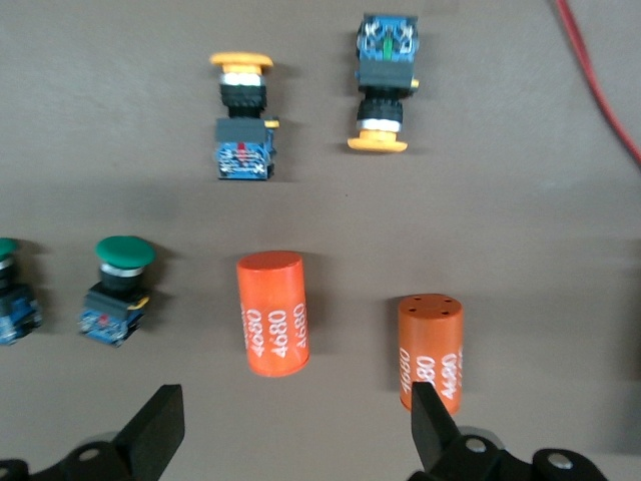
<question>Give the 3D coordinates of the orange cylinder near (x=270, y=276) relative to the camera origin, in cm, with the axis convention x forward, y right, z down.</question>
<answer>(25.4, -3.4, 2.0)</answer>
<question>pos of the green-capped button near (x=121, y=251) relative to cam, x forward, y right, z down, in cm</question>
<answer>(27.5, -14.4, 0.4)</answer>
